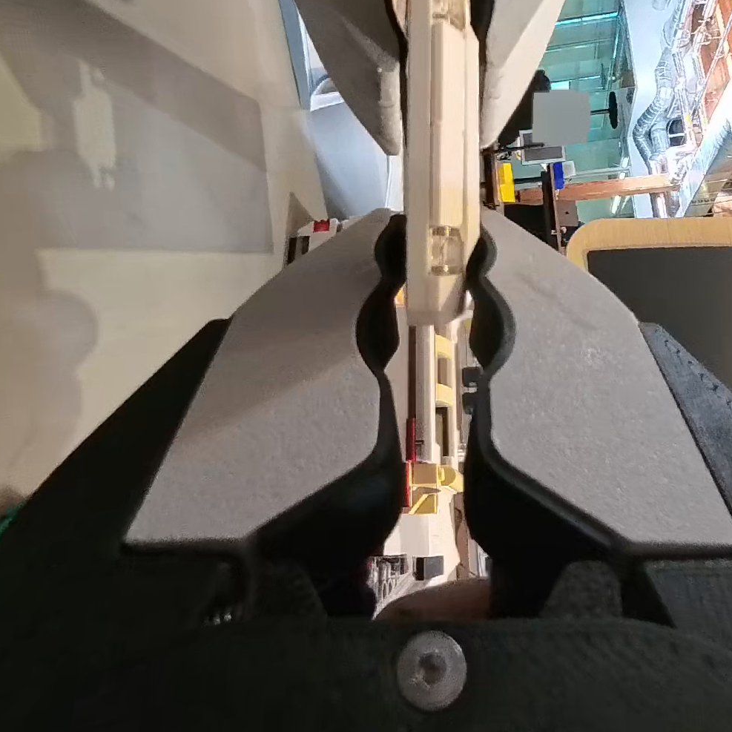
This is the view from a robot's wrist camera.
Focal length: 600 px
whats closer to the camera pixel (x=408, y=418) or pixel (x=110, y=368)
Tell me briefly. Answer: Pixel (x=110, y=368), by the look of it.
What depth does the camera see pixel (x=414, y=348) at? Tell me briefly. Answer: 10.2 in.
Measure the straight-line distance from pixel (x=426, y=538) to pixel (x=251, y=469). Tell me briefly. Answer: roughly 12.7 in
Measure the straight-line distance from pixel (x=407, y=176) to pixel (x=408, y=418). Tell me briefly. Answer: About 6.4 in, straight-line.
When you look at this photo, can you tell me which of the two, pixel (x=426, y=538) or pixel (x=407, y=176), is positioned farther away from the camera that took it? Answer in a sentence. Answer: Pixel (x=426, y=538) sits farther back.
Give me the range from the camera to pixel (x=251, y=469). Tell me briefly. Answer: Depth: 3.0 in.
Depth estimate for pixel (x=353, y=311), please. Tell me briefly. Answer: About 3.8 in.
